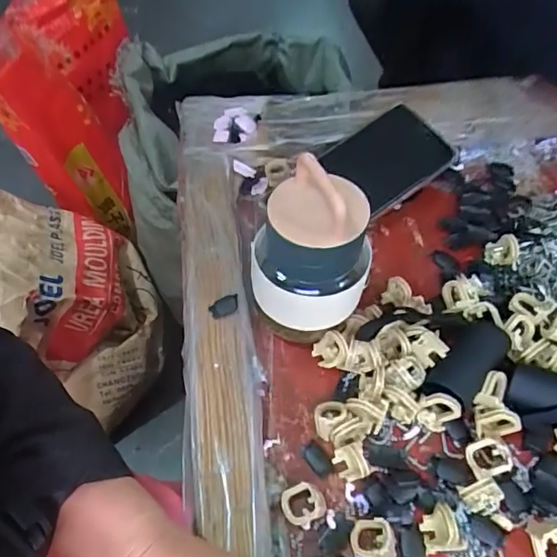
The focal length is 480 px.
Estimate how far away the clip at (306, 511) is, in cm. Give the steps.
Edges: (283, 491), (312, 524)
Real size ≈ 2.7 cm
Size in pixels = √((312 − 283)² + (524 − 491)²) = 44 px
Distance = focal length × real size ÷ size in pixels = 480 × 2.7 ÷ 44 = 29.5 cm
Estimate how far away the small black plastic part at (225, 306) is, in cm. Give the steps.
Edges: (208, 310), (238, 298)
Real size ≈ 2.4 cm
Size in pixels = √((238 − 208)² + (310 − 298)²) = 32 px
Distance = focal length × real size ÷ size in pixels = 480 × 2.4 ÷ 32 = 36.0 cm
